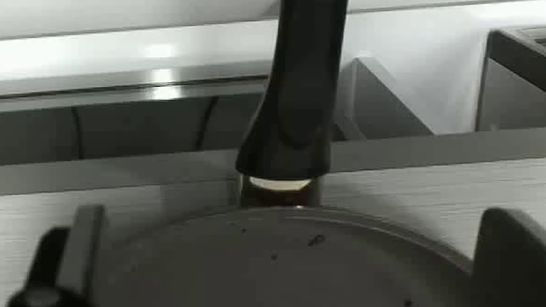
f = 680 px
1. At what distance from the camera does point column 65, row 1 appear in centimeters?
109.4 cm from the camera.
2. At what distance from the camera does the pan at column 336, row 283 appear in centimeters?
34.8 cm from the camera.
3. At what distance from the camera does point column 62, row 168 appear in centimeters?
37.4 cm from the camera.
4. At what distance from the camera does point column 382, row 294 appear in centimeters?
34.7 cm from the camera.
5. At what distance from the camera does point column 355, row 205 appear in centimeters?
38.7 cm from the camera.
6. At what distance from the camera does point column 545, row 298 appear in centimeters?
14.4 cm from the camera.
